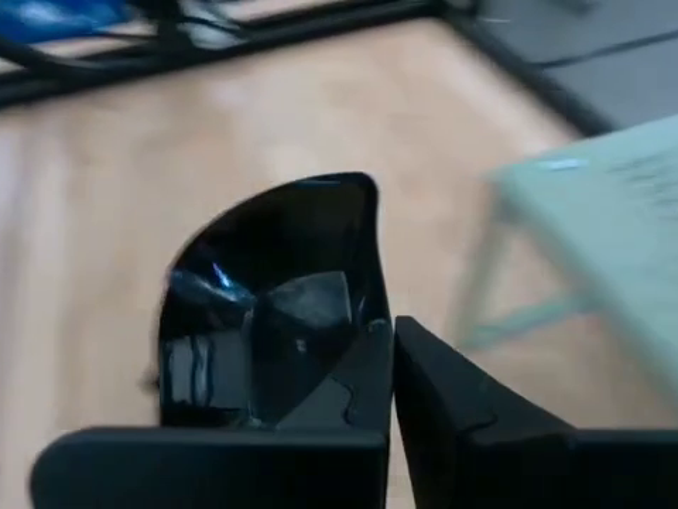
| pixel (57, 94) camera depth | 57.7 cm |
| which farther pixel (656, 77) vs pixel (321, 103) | Pixel (656, 77) |
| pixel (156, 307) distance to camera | 35.6 cm |
